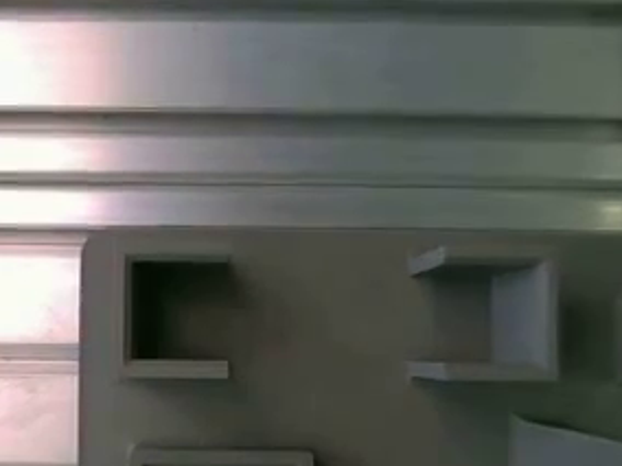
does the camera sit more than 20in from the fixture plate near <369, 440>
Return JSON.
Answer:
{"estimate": false}
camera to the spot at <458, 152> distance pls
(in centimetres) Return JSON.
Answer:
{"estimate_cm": 30.7}
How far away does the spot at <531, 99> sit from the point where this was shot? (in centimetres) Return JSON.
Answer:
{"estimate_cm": 31.2}
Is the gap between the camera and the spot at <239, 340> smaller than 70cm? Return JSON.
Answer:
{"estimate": true}
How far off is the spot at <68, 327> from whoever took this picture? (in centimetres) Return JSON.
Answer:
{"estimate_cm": 28.1}
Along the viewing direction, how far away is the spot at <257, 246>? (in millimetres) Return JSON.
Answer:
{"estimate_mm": 288}
